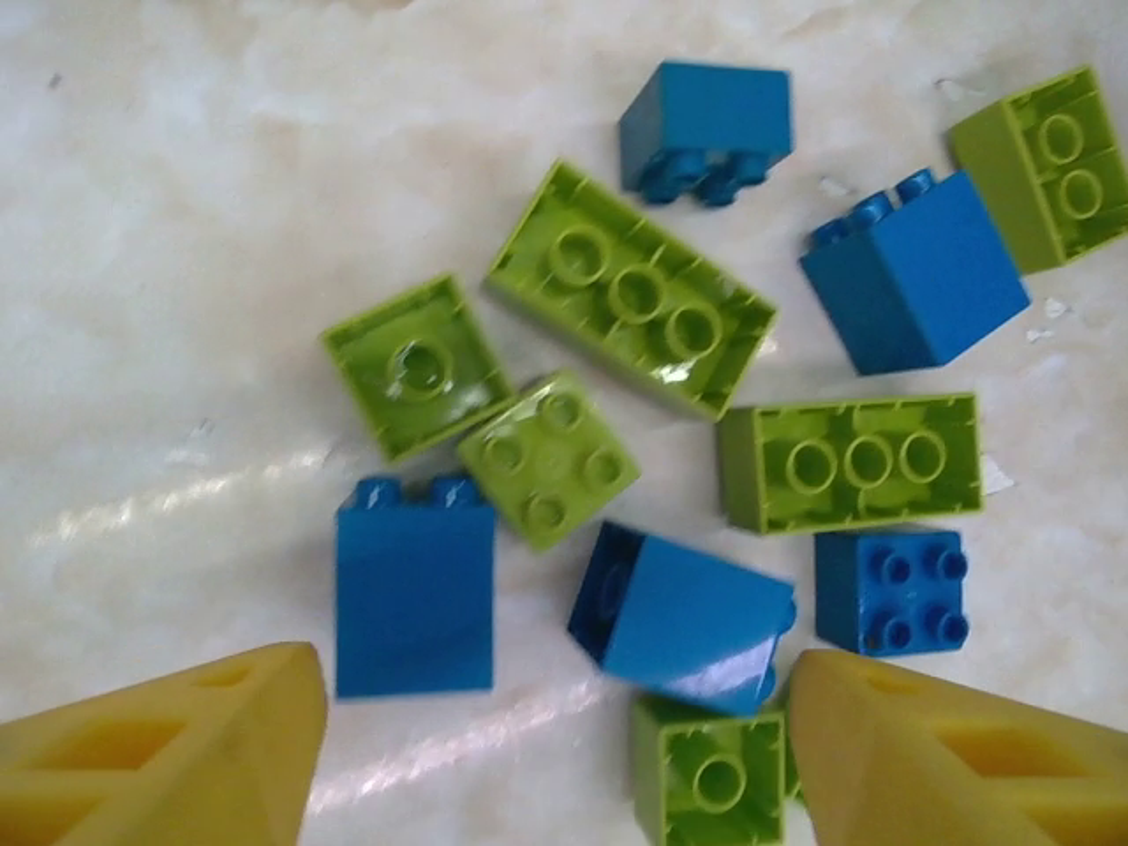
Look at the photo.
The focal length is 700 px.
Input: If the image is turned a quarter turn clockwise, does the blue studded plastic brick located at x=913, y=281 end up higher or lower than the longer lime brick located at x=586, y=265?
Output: lower
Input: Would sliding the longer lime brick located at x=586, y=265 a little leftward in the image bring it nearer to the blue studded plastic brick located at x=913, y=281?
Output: no
